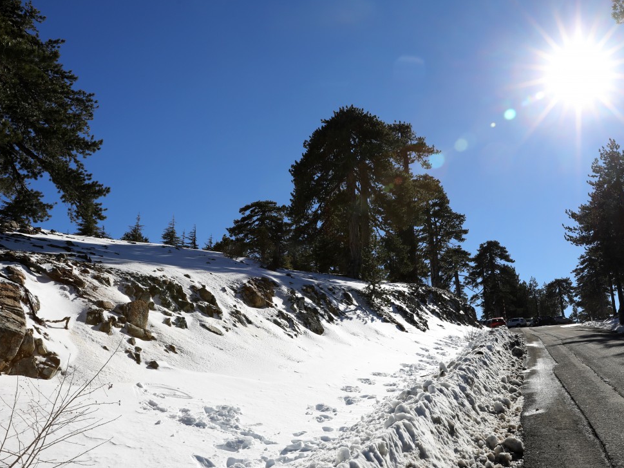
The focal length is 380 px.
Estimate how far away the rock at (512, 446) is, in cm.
477.3
